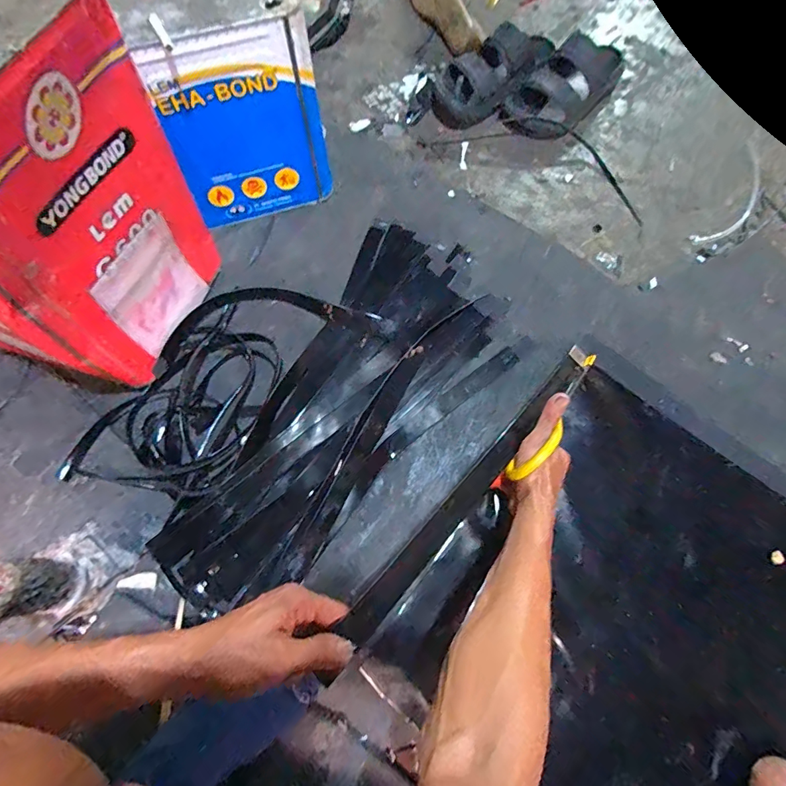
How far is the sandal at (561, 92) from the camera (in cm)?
77.3
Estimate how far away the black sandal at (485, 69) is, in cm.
77.1
